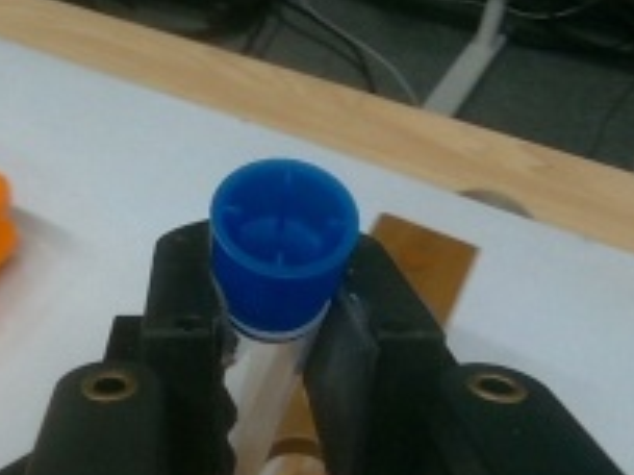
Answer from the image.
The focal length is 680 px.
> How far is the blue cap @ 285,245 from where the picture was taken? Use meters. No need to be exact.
approx. 0.08 meters
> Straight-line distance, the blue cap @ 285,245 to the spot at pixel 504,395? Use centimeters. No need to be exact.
approx. 3 centimeters
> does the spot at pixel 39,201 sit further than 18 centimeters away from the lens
yep
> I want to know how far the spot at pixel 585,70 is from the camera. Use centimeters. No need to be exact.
approx. 175 centimeters
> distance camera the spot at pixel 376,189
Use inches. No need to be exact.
approx. 15 inches
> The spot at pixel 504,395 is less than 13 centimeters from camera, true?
yep
